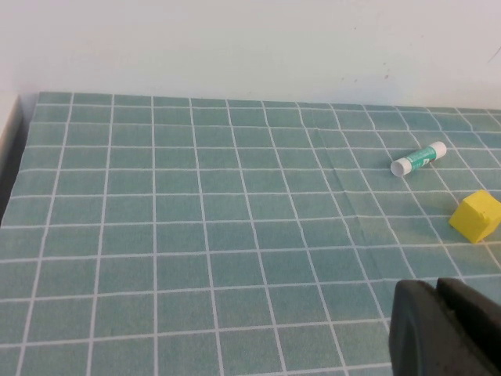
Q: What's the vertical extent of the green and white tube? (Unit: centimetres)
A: 2.0 cm
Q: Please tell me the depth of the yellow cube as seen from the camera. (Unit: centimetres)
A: 47.7 cm
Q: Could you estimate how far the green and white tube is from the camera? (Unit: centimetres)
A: 55.3 cm
